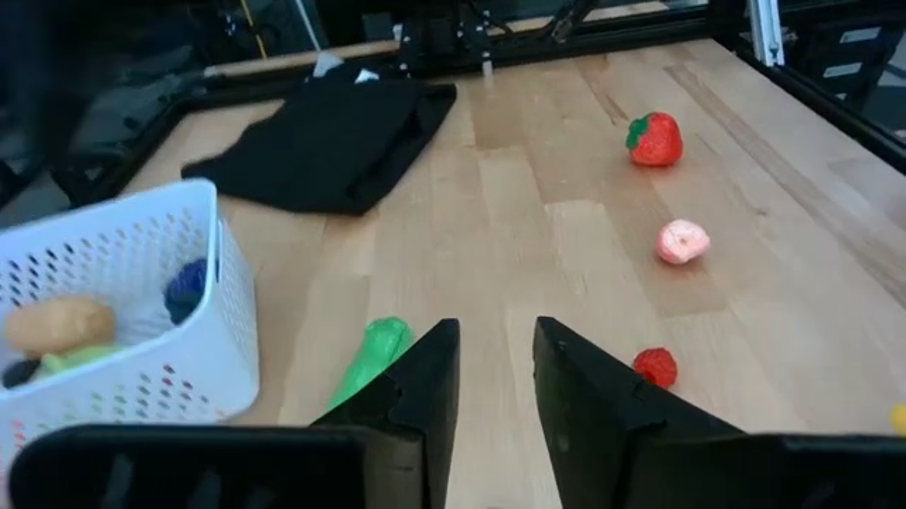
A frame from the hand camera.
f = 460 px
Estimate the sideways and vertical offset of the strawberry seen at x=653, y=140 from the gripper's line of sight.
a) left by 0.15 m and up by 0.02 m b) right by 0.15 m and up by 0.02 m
b
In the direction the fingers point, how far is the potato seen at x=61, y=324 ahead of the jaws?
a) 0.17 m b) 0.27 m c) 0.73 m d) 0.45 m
a
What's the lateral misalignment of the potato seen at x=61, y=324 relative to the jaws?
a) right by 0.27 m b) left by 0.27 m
b
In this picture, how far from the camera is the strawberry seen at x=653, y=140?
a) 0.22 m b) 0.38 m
b
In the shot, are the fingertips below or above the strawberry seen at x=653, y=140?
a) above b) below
b
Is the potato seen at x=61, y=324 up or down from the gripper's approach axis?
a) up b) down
b
